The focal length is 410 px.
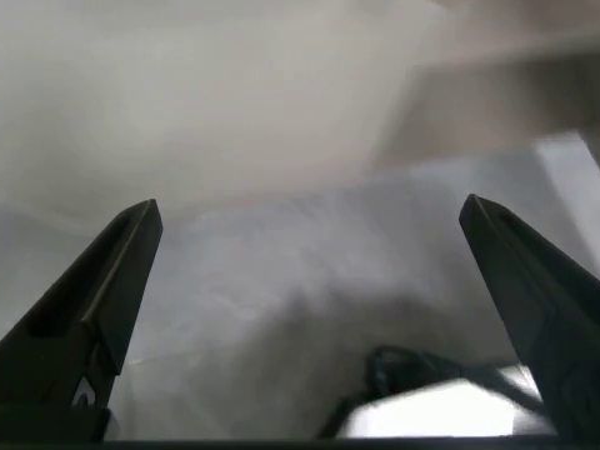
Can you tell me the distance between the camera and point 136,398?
0.665m

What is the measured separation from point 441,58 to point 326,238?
1.381ft

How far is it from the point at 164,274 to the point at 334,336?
31.4cm

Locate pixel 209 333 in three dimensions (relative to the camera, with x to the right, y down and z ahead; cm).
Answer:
(-15.6, 18.5, 69.0)

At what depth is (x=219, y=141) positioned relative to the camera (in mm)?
372

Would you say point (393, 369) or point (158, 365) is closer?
point (393, 369)

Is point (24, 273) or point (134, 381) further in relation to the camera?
point (134, 381)

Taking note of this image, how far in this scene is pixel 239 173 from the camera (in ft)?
1.507

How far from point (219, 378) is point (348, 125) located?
482 mm

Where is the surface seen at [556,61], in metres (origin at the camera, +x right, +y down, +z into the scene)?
(0.401, -0.255, 0.653)

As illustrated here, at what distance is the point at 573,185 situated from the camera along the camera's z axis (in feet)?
2.493

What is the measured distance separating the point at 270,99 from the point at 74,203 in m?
0.261

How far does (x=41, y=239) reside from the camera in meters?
0.475

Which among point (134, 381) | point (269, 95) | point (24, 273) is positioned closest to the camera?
point (269, 95)

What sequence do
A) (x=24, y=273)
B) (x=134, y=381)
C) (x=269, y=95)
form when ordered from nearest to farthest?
(x=269, y=95)
(x=24, y=273)
(x=134, y=381)

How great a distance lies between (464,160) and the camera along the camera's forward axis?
761mm

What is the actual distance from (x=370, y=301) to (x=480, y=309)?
191 millimetres

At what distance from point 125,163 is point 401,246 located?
504mm

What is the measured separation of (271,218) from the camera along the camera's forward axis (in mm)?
730

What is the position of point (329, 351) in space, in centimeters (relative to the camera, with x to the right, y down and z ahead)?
(4.9, 21.6, 69.3)

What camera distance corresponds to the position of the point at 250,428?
0.665 meters

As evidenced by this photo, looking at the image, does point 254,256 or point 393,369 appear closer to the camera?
point 393,369

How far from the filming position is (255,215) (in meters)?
0.731
